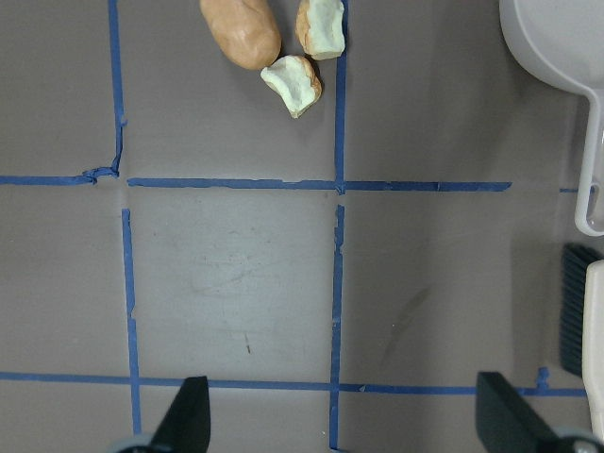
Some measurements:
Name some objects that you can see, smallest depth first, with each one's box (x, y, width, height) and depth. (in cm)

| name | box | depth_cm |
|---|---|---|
| brown potato | [200, 0, 81, 70] | 39.8 |
| bread piece | [295, 0, 50, 60] | 41.1 |
| bread piece | [260, 56, 62, 62] | 43.4 |

